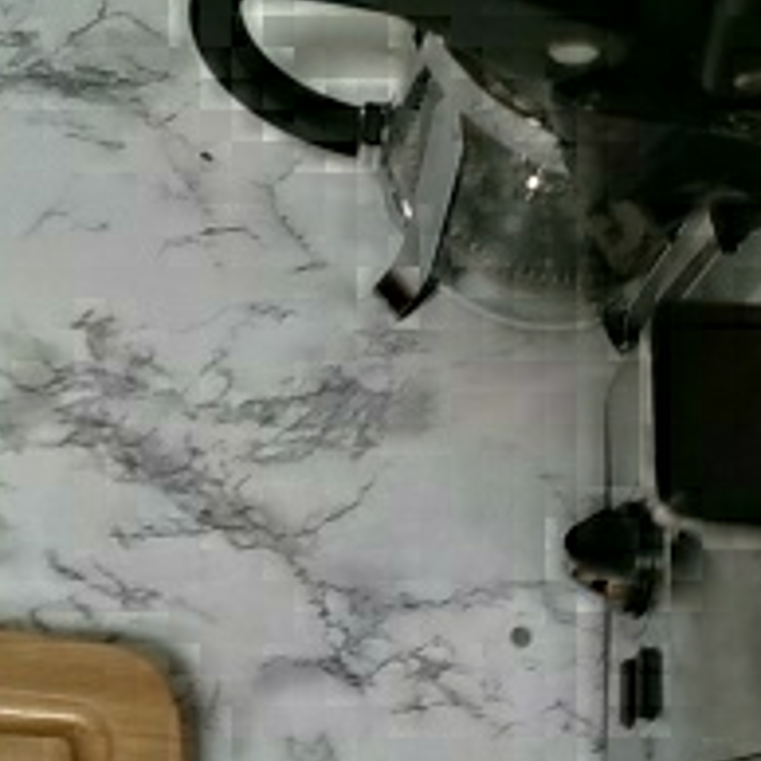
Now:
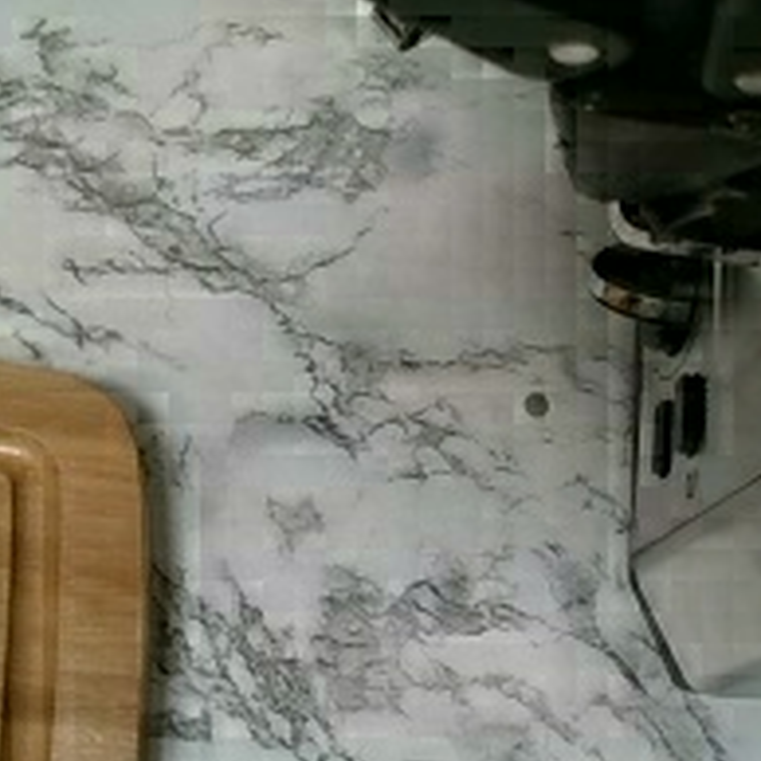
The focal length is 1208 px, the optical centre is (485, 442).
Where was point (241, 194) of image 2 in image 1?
[262, 458]
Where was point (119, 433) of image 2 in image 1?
[163, 698]
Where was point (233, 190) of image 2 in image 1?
[255, 455]
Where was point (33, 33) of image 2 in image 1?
[80, 323]
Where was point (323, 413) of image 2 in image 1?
[335, 655]
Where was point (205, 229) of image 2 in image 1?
[232, 492]
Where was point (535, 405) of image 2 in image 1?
[519, 638]
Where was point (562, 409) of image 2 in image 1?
[543, 640]
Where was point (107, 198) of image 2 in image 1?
[147, 469]
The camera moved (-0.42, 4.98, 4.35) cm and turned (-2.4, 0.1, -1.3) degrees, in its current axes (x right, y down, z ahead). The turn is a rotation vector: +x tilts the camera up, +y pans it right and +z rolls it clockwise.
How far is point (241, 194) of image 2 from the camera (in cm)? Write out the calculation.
Match in image 1: (262, 458)
Lens distortion: small
Corrected for the turn = (262, 458) rotated by (2.4, -0.1, 1.3) degrees = (260, 402)
Parallax in y = 402 - 194 = 208 px
Pixels from centre = 402 - 442 = -40 px
Depth = (focal length * move down - pixels from centre * move ahead) / parallax = (1208 * 4.98 - (-40) * 4.35) / 208 = (6015.84 - (-174)) / 208 = 6189.84 / 208 = 29.8 cm
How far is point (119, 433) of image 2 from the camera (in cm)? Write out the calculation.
Match in image 1: (163, 698)
Lens distortion: small
Corrected for the turn = (163, 698) rotated by (2.4, -0.1, 1.3) degrees = (158, 638)
Parallax in y = 638 - 433 = 205 px
Pixels from centre = 638 - 442 = 196 px
Depth = (focal length * move down - pixels from centre * move ahead) / parallax = (1208 * 4.98 - 196 * 4.35) / 205 = (6015.84 - 852.6) / 205 = 5163.24 / 205 = 25.2 cm
